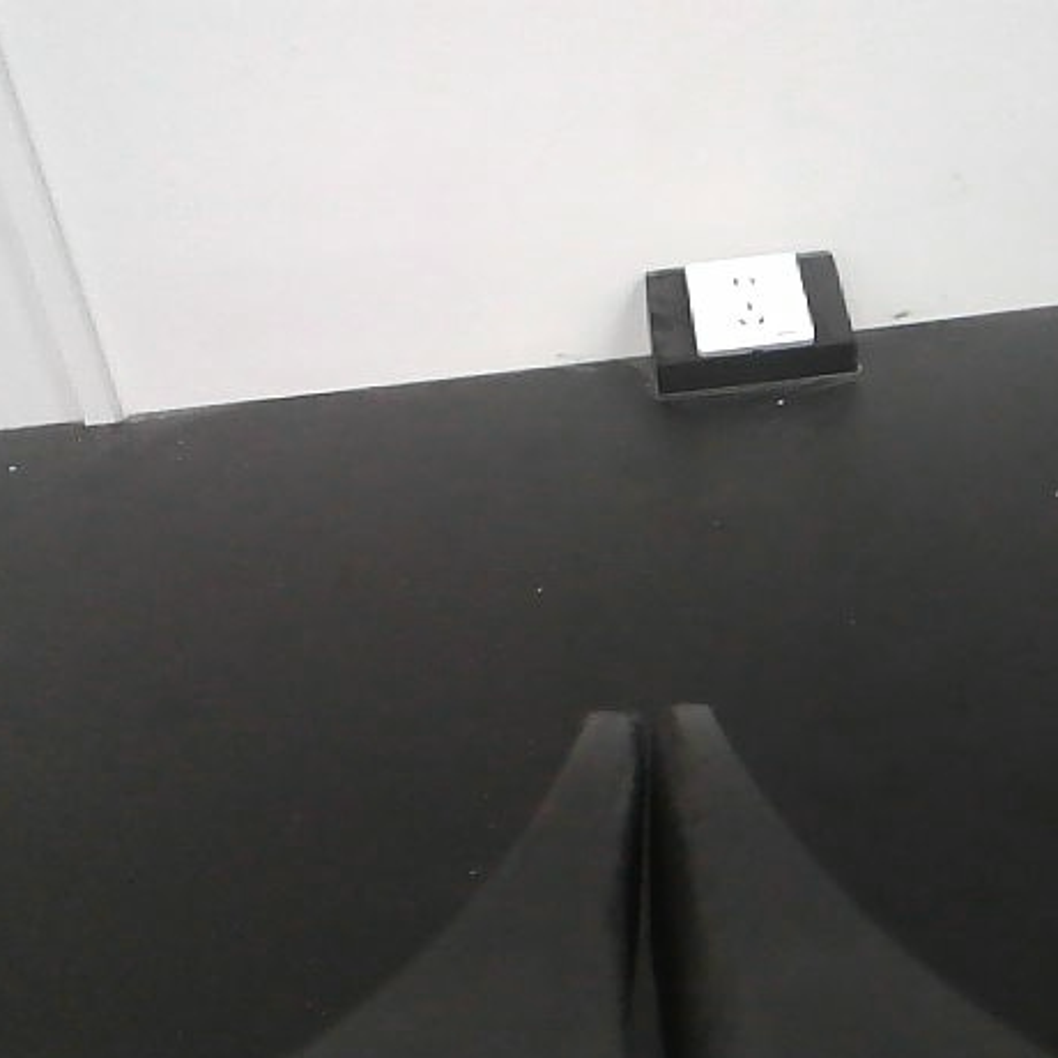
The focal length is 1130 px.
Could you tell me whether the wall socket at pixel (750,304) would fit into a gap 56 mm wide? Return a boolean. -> false
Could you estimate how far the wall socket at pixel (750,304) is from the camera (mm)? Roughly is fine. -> ~828 mm
